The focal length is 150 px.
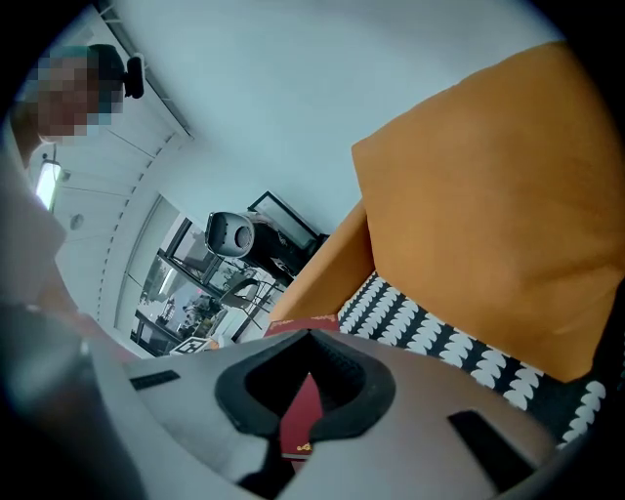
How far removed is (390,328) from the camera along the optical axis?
0.291 m

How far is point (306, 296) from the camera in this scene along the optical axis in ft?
1.458

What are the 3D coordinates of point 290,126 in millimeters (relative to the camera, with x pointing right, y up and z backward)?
(-103, 580, -554)

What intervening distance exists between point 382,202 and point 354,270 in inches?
9.87

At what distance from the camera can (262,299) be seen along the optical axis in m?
2.030

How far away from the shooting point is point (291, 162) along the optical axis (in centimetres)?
84.6

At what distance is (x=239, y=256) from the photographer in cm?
89.6

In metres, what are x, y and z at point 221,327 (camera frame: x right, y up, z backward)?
(-1.553, -1.267, -2.118)

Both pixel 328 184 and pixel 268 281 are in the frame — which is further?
pixel 268 281

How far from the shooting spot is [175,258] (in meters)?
1.941

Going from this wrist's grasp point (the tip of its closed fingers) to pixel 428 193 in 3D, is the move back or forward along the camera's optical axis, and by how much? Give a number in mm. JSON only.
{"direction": "forward", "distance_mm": 58}

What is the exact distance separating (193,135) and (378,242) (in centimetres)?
266.8

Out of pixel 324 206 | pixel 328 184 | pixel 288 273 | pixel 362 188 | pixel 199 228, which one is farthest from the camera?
pixel 199 228

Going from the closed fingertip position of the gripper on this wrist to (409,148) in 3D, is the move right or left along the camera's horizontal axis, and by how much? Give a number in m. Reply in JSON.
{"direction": "right", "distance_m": 0.145}

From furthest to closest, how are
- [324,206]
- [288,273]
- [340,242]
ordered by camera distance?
[288,273] > [324,206] > [340,242]

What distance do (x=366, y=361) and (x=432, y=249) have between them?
0.681 feet

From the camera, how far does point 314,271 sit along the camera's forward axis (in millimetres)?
454

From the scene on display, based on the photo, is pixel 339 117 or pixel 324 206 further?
pixel 324 206

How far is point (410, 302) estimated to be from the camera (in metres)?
0.291

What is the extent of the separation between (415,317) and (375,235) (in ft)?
0.688

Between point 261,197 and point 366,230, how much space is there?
162.0cm

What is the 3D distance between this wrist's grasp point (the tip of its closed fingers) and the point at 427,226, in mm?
213

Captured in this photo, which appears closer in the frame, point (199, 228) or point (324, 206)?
point (324, 206)

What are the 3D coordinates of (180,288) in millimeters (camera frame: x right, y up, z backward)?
(-2359, -635, -2073)

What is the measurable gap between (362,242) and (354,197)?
1.337 feet

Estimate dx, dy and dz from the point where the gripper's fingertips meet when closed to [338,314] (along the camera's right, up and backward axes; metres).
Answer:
(0.090, -0.150, -0.353)

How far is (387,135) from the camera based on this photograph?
0.197 m
